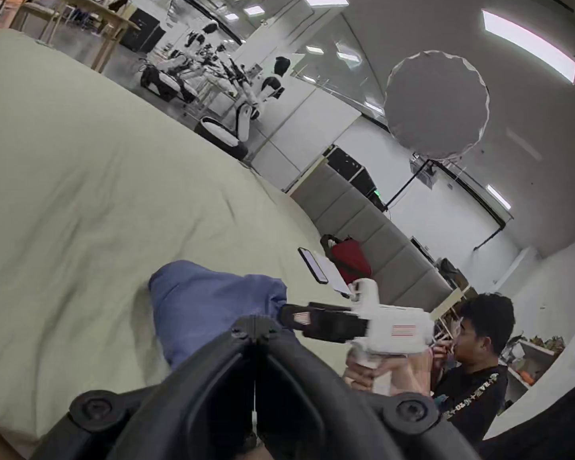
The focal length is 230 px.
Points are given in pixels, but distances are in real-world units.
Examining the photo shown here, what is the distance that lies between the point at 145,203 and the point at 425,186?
8155 millimetres

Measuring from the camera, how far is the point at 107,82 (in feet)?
1.924

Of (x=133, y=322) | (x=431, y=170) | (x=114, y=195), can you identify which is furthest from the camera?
(x=431, y=170)

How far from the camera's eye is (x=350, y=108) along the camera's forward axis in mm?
2855

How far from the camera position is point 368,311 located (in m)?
0.296

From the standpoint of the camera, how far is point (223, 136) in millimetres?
2428

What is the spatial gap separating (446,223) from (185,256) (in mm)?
7950

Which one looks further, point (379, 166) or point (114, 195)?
point (379, 166)

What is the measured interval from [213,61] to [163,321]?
13.342 ft

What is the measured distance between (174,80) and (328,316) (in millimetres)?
4010

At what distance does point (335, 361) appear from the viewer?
0.466 meters

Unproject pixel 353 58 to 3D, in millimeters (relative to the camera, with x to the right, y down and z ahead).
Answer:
(2646, -6118, 6485)

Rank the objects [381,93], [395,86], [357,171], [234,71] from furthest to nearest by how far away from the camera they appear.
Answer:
[381,93], [357,171], [234,71], [395,86]

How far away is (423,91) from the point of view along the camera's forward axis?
4.078ft

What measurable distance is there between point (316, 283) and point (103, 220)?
650 millimetres

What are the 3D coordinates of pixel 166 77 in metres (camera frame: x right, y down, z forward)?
(-1.809, -2.367, 2.610)

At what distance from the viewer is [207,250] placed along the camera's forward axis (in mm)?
410

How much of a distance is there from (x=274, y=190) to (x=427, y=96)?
1301mm

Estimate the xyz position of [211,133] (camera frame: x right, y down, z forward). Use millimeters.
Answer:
(-848, -1105, 2320)

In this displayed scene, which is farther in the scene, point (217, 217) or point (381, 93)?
point (381, 93)

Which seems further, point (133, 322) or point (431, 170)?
point (431, 170)

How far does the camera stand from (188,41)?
96.49 inches

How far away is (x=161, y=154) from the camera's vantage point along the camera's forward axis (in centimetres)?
54.1
